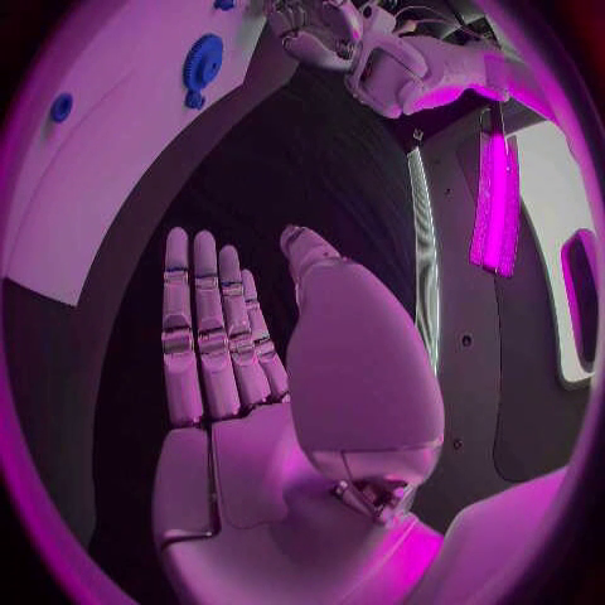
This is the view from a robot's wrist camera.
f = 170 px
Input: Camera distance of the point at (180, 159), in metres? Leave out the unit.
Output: 0.197
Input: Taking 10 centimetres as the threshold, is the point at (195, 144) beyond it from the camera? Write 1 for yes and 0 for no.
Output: 1
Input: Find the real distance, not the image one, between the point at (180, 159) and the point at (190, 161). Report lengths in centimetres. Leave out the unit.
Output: 3.8
